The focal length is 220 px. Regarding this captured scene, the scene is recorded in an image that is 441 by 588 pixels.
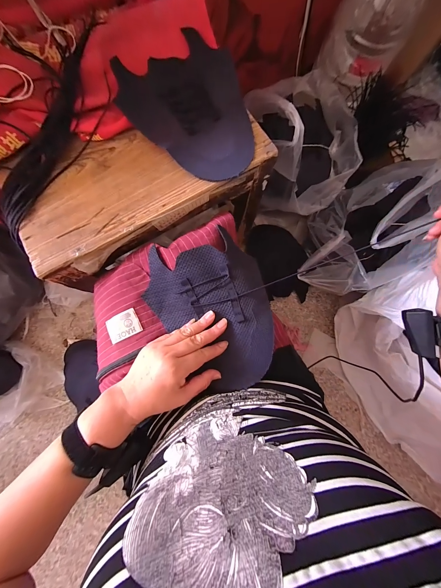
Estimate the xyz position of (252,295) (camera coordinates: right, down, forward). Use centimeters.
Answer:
(5.1, 0.2, 34.7)

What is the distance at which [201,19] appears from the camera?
36.4cm

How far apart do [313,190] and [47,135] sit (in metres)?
0.568

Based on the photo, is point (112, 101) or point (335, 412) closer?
point (112, 101)

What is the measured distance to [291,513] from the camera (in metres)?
0.165

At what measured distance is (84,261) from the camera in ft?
1.146

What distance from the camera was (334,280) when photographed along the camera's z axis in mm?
615

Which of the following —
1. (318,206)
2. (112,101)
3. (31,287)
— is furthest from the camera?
(31,287)

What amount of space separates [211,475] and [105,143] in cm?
47.5

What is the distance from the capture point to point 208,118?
0.368 m

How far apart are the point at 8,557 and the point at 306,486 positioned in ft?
0.986

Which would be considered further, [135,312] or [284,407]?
[135,312]

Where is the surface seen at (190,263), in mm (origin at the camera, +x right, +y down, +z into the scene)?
(-45, -47, 333)

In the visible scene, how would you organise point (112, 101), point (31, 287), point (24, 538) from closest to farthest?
point (24, 538)
point (112, 101)
point (31, 287)

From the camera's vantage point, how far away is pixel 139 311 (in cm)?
35.7

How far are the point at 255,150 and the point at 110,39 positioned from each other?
29.3cm

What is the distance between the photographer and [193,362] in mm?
299

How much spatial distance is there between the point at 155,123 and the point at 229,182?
146mm

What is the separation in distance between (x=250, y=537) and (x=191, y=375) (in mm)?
180

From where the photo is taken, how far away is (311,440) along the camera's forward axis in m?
0.206

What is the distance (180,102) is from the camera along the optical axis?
361 millimetres

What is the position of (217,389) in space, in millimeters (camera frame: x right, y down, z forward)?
(-4, 139, 324)

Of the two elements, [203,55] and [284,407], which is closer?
[284,407]
